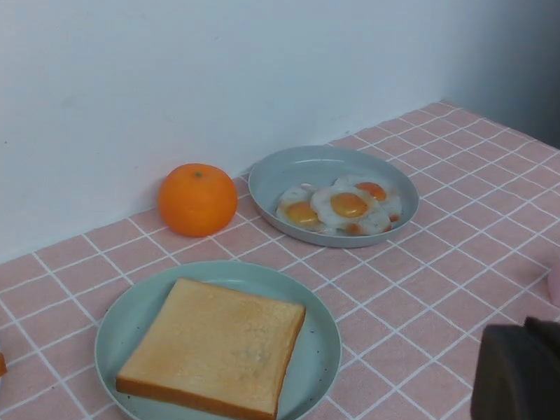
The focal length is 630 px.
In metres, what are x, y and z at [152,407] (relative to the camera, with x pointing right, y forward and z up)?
(-0.092, 0.456, -0.142)

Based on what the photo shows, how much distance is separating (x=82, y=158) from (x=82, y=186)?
0.030 meters

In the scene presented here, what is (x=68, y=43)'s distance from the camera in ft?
1.707

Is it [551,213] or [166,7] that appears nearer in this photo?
[166,7]

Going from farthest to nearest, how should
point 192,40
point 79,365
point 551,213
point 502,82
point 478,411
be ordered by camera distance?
1. point 502,82
2. point 551,213
3. point 192,40
4. point 79,365
5. point 478,411

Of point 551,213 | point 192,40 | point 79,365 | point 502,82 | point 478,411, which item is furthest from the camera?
point 502,82

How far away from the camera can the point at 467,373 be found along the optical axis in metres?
0.520

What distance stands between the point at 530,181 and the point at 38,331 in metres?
0.616

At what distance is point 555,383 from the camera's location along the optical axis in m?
0.095

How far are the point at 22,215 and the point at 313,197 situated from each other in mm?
299

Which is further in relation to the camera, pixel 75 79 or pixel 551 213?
pixel 551 213

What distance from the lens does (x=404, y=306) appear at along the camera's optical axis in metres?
0.588

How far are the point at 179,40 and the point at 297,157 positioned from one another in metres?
0.228

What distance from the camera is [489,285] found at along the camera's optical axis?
24.63 inches

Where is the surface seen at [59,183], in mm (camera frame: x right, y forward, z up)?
(-203, 583, 25)

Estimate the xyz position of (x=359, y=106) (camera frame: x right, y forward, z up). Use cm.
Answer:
(10.4, 82.5, 13.6)

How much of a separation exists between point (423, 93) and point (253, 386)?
58.6cm

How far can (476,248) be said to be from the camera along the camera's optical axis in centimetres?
68.0

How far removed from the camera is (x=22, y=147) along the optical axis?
0.540 meters

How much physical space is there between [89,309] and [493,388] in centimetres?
48.1

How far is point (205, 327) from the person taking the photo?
499 millimetres

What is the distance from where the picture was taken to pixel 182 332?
49.2cm

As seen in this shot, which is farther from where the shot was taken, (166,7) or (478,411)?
(166,7)
